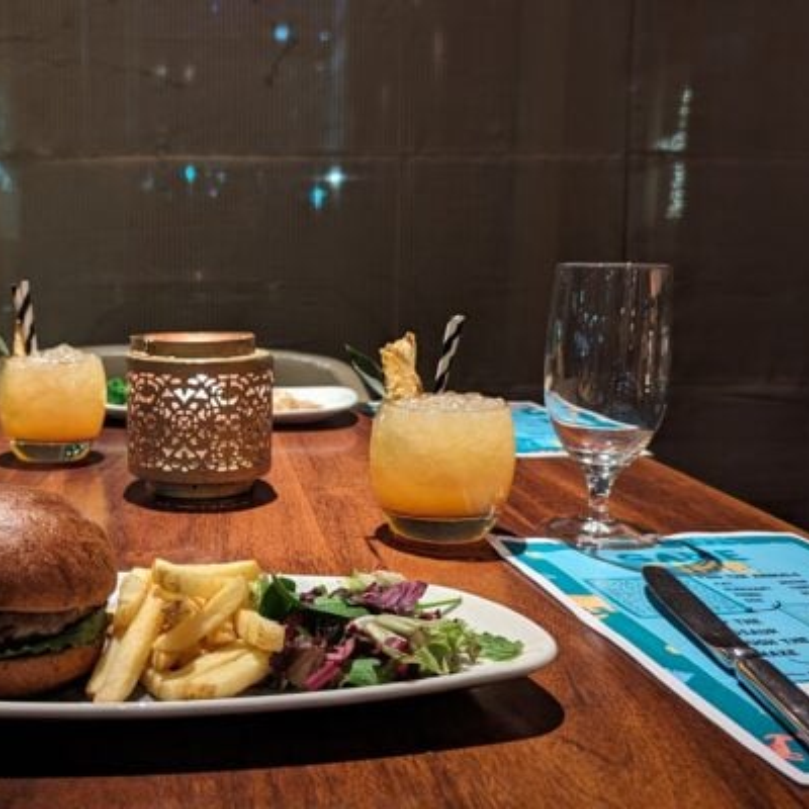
Input: What's the biggest dimension of the wine glass at (605, 381)? Answer in meters. Digits only.
Output: 0.170
Input: Does the wine glass at (605, 381) measure wider than 0.2 m across? Return a boolean.
Output: false
Input: Looking at this photo, is the knife on menu at (775, 690) or the wine glass at (605, 381) farther from where the picture was taken?
Output: wine glass
